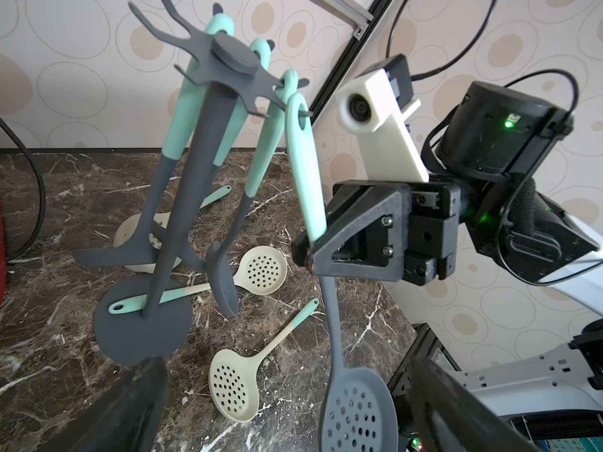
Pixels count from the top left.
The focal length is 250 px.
Of the hook located at (306, 113) and the tabletop located at (44, 352), nearest the camera position is the hook.
Relative to the camera, the surface at (86, 370) sits at a depth of 321 mm.
The camera sees the kitchen utensil rack located at (235, 53) at a depth of 150 mm.
The distance between the lens and the surface at (112, 106) is 503 mm.
The distance from the surface at (26, 240) to the surface at (112, 106) is 292 mm.
The camera sees the surface at (91, 408) at a depth of 65 mm.
The depth of the surface at (81, 156) is 482 mm.
The z-distance from the camera to the surface at (461, 20) is 611 mm.
